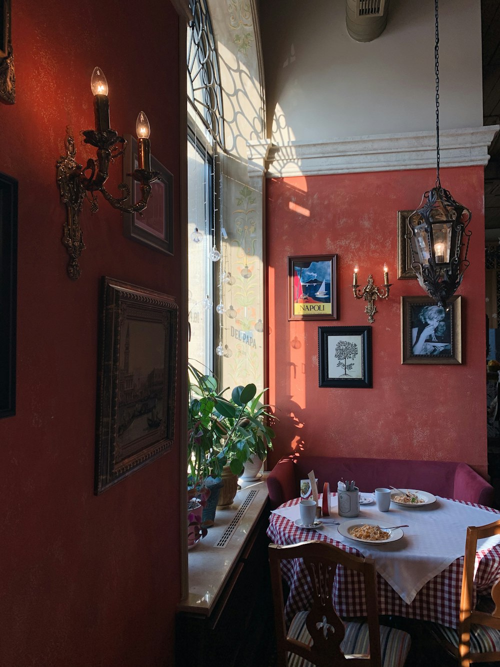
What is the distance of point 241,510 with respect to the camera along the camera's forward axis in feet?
9.63

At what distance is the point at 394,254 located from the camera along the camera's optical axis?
3.66 m

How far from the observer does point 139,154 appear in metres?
1.17

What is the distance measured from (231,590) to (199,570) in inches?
6.4

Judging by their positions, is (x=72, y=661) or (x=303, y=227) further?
(x=303, y=227)

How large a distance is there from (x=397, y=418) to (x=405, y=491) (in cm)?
75

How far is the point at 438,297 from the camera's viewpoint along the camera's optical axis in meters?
2.53

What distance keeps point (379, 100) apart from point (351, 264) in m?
1.27

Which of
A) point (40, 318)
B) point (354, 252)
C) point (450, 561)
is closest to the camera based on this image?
point (40, 318)

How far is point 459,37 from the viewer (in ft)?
11.7

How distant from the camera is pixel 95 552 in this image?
4.17ft

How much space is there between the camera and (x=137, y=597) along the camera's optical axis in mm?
1512

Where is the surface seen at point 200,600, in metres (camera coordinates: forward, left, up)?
(1.85, 0.19, -1.01)

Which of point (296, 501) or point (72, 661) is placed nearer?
point (72, 661)

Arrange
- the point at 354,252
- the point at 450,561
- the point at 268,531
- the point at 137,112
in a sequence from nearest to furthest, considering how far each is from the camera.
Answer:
the point at 137,112, the point at 450,561, the point at 268,531, the point at 354,252

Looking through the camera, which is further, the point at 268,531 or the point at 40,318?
the point at 268,531

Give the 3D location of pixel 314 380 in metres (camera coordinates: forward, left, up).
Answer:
(3.76, -0.50, -0.36)

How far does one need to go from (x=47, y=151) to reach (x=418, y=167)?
317cm

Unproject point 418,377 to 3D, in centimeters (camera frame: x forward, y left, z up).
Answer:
(360, -124, -32)

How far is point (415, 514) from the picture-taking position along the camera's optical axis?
2.65 m

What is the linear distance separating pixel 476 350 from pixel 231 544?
226 centimetres

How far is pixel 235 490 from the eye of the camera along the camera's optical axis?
301 cm

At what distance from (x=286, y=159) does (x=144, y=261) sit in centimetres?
258
